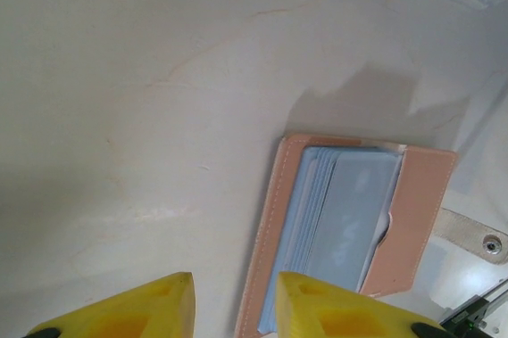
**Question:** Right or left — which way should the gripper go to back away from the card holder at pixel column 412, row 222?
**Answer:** left

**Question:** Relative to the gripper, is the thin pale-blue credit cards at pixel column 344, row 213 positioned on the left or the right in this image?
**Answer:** right

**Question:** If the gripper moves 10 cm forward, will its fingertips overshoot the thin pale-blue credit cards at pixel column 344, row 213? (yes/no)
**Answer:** yes

